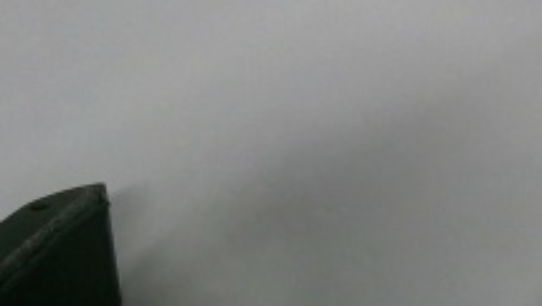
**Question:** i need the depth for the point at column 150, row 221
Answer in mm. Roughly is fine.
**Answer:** Around 133 millimetres.

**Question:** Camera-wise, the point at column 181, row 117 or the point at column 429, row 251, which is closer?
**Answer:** The point at column 429, row 251.

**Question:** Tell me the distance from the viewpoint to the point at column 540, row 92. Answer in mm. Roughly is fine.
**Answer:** Around 136 millimetres.

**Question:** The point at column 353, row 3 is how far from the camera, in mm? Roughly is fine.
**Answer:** Around 153 millimetres.

